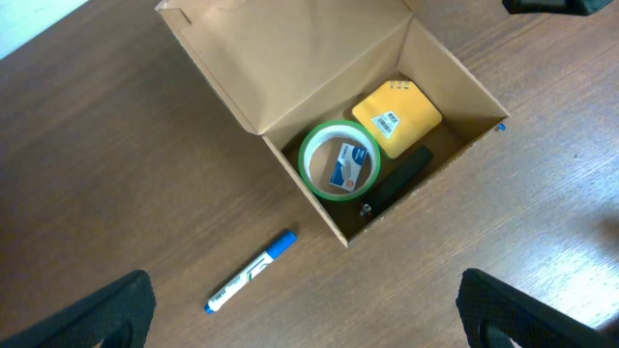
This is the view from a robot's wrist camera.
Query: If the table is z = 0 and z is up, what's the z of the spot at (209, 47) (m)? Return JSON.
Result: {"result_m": 0.117}
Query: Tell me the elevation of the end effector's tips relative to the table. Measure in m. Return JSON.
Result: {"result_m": 0.290}
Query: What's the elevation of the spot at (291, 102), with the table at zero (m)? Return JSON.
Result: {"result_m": 0.102}
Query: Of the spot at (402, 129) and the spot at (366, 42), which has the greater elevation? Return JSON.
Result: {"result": "spot at (366, 42)"}
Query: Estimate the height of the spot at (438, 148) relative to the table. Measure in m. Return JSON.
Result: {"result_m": 0.000}
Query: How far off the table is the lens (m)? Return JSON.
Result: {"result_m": 0.389}
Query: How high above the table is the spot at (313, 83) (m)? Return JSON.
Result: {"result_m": 0.102}
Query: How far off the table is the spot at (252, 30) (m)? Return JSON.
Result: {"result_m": 0.114}
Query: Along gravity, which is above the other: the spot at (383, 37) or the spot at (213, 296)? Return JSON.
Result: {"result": "spot at (383, 37)"}
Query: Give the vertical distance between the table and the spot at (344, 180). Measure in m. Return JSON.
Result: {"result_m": 0.019}
